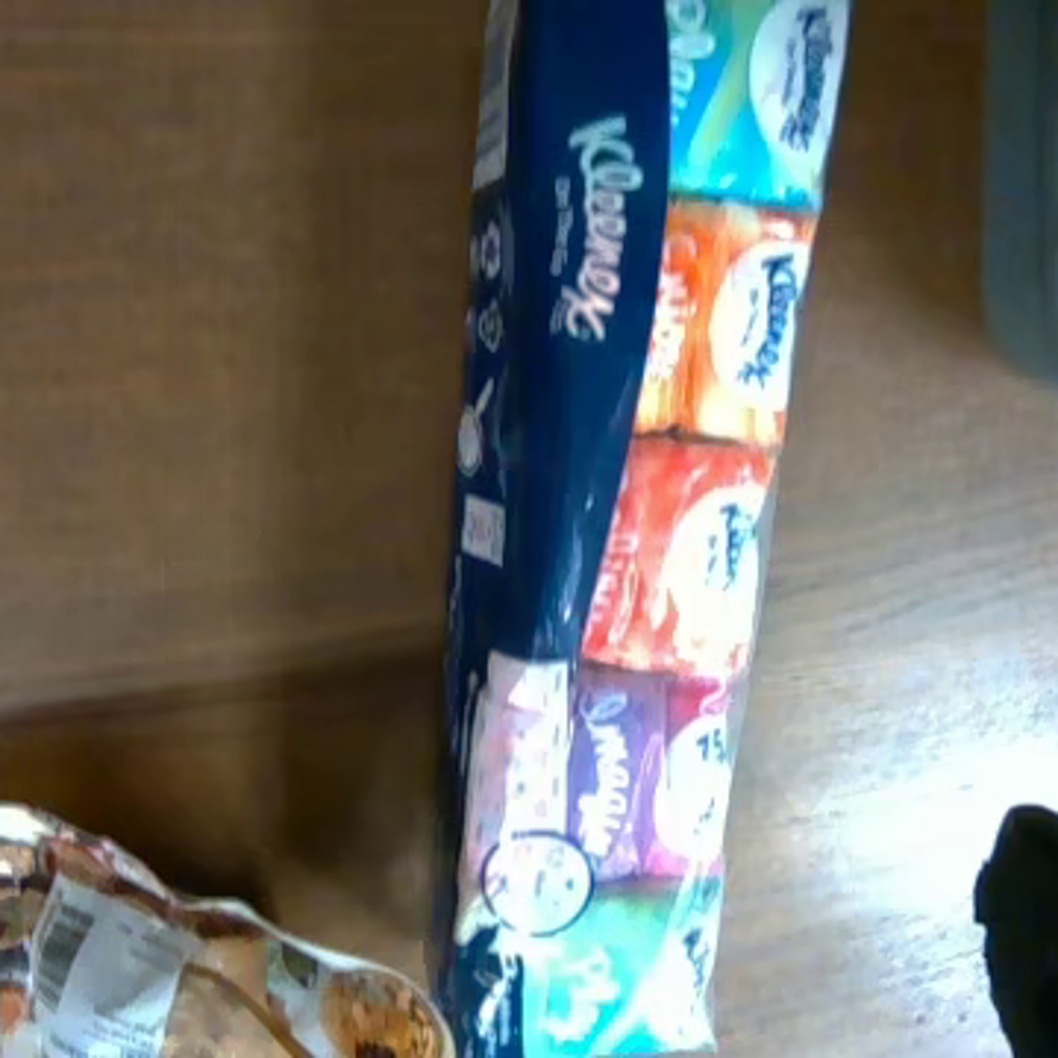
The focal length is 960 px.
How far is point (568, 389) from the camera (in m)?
0.20
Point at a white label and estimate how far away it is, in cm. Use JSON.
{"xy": [113, 953], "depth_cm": 23.5}
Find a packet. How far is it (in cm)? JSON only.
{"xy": [656, 119], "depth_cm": 19.5}
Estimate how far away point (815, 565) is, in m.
0.29
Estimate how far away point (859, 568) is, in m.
0.29
